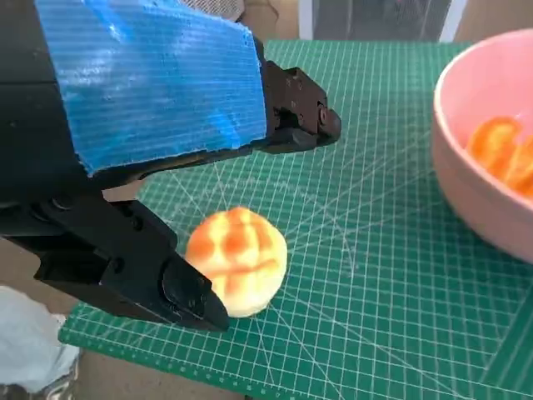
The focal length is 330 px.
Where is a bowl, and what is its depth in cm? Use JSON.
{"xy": [485, 83], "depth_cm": 26.4}
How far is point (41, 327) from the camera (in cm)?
80.5
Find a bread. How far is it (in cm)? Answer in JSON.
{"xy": [236, 247], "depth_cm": 21.8}
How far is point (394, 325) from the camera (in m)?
0.225
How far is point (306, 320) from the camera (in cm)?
23.4
